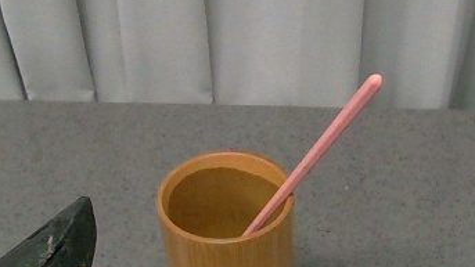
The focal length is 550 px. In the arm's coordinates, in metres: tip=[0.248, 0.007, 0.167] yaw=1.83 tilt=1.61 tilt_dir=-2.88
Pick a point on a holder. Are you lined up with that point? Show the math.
Holder: pixel (226, 264)
Where the gripper would land if it went straight down: below the picture
Offset right in the picture ≈ -0.035 m
Offset up in the picture ≈ 0.143 m
Picture right, in the arm's axes = (cos(yaw), sin(yaw)) = (cos(1.83), sin(1.83)) = (-0.256, 0.967)
Picture up, in the arm's axes = (-sin(yaw), cos(yaw)) = (-0.967, -0.256)
Move = offset right × picture right + offset up × picture up = -0.035 × (-0.256, 0.967) + 0.143 × (-0.967, -0.256) = (-0.129, -0.070) m
New position = tip + move = (0.248, 0.007) + (-0.129, -0.070) = (0.119, -0.063) m
Length of the move = √((-0.129)² + (-0.070)²) = 0.147 m
Lined up (within 0.02 m)? 0.147 ≥ 0.02, so no
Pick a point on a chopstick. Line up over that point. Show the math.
Chopstick: pixel (319, 150)
Where the gripper would land if it went straight down: below the picture
Offset right in the picture ≈ 0.017 m
Offset up in the picture ≈ 0.171 m
Picture right, in the arm's axes = (cos(yaw), sin(yaw)) = (cos(1.83), sin(1.83)) = (-0.256, 0.967)
Picture up, in the arm's axes = (-sin(yaw), cos(yaw)) = (-0.967, -0.256)
Move = offset right × picture right + offset up × picture up = 0.017 × (-0.256, 0.967) + 0.171 × (-0.967, -0.256) = (-0.170, -0.027) m
New position = tip + move = (0.248, 0.007) + (-0.170, -0.027) = (0.078, -0.020) m
Length of the move = √((-0.170)² + (-0.027)²) = 0.172 m
Lined up to begin with (within 0.02 m)? 0.172 ≥ 0.02, so no
